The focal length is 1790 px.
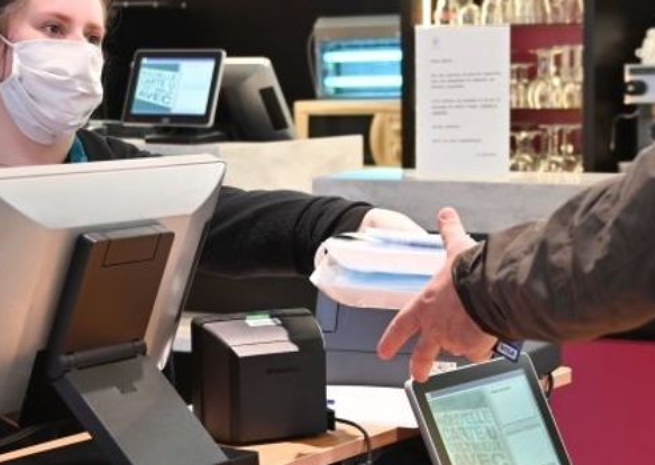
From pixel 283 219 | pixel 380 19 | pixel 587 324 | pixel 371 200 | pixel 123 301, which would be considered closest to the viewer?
pixel 587 324

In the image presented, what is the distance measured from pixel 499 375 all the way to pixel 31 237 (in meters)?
0.81

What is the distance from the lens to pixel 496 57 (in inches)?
178

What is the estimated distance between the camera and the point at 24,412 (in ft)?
6.93

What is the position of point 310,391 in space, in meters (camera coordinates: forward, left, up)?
(2.17, 0.02, -0.19)

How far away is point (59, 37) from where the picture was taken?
2698 mm

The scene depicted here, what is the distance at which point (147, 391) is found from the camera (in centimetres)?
203

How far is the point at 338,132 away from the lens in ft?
20.5

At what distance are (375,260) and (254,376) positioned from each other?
20 centimetres

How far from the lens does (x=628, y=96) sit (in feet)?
18.8

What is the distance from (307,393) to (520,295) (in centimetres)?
62

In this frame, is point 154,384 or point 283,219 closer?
point 154,384

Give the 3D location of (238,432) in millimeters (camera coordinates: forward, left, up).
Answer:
(2108, 105, -236)

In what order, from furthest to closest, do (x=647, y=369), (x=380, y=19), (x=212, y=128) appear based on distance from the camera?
(x=380, y=19)
(x=212, y=128)
(x=647, y=369)

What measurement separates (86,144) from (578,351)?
1.01 meters

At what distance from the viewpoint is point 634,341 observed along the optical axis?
319 cm

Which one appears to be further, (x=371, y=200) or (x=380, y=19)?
(x=380, y=19)

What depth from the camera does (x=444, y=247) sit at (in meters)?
2.07

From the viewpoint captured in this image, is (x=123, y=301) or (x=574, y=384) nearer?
(x=123, y=301)

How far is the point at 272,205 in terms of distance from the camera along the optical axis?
2.64 m

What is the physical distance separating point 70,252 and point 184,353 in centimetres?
40

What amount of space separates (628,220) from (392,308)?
2.54ft

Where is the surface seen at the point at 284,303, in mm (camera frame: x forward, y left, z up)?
(3745, 89, -148)
